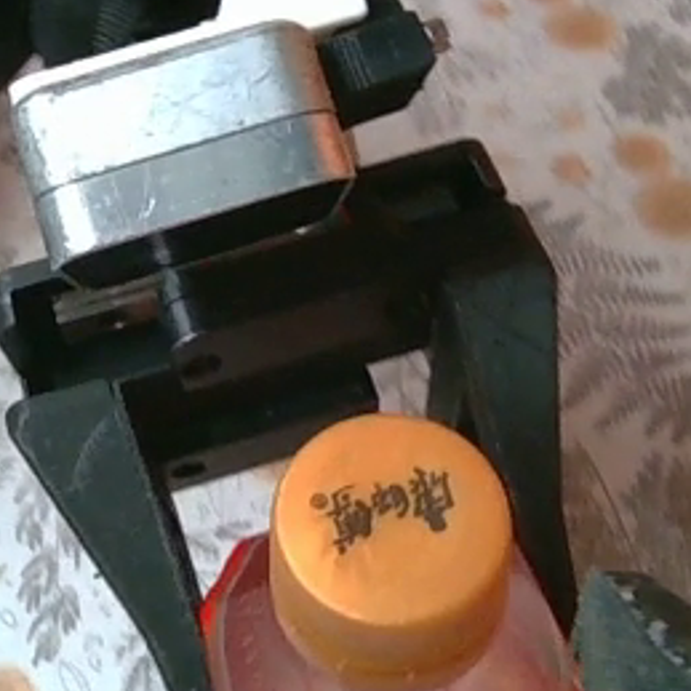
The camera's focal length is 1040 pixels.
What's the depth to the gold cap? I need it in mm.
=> 124
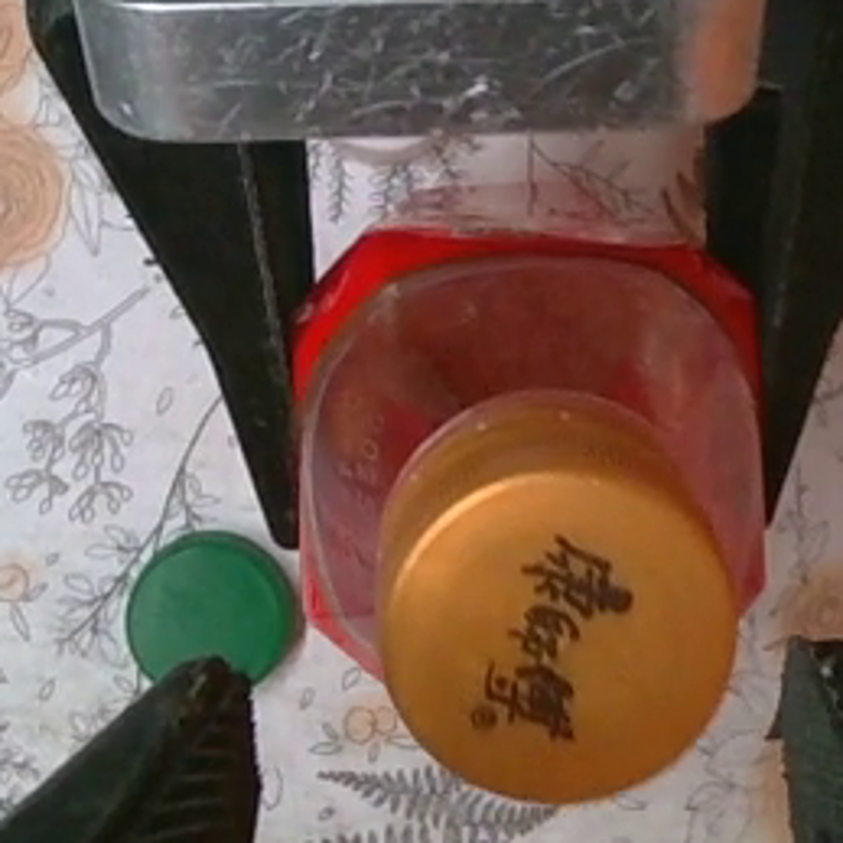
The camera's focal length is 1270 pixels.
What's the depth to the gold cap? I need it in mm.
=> 100
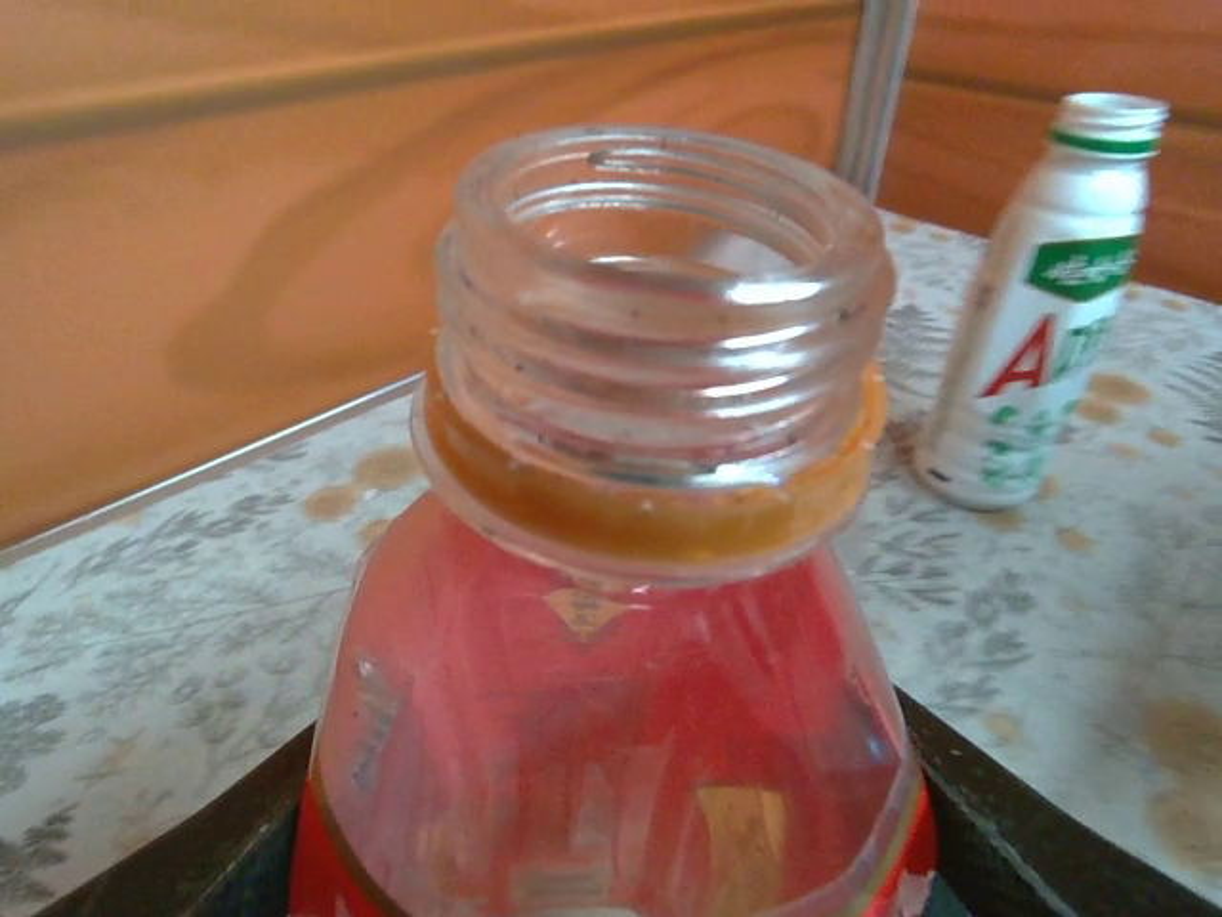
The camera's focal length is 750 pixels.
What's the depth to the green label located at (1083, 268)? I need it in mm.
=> 319
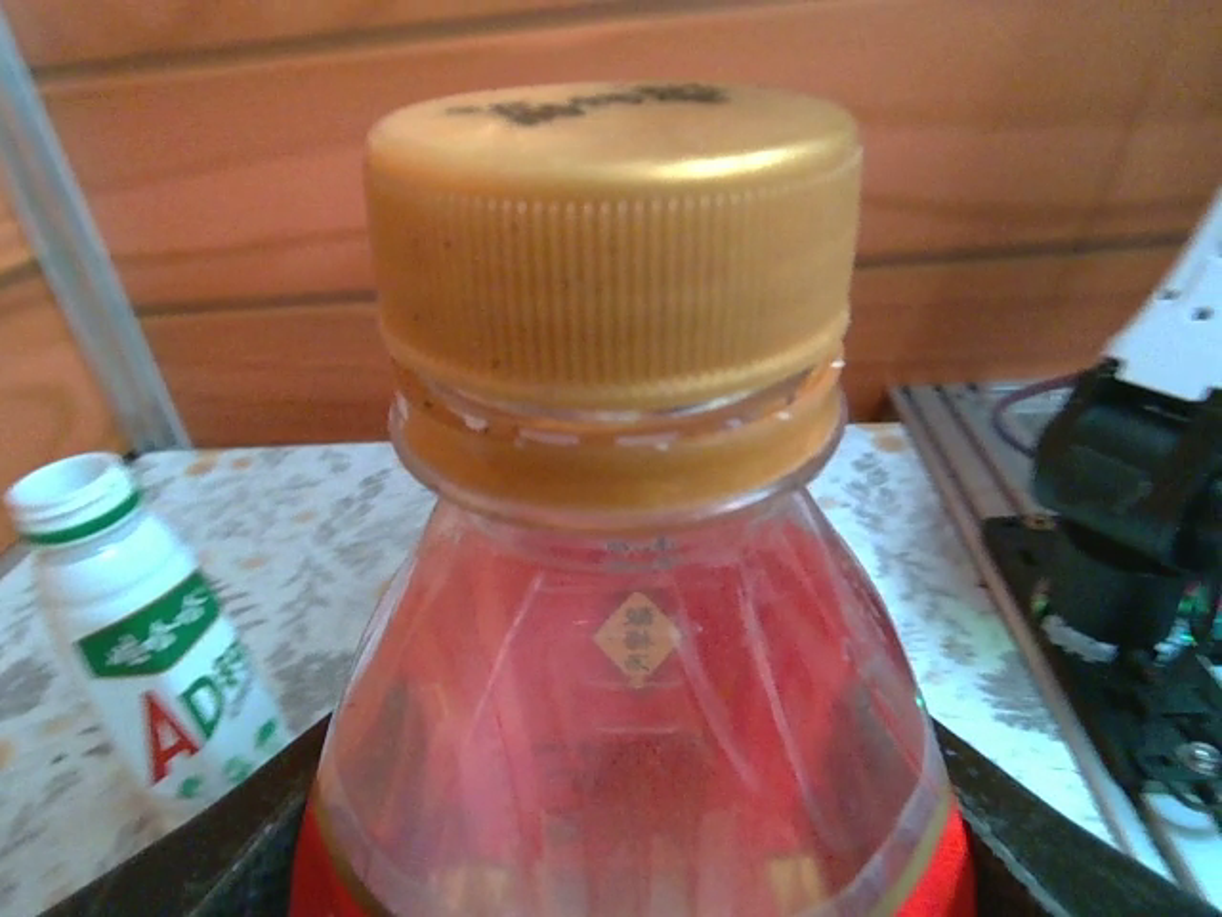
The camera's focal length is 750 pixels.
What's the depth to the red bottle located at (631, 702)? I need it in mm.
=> 62
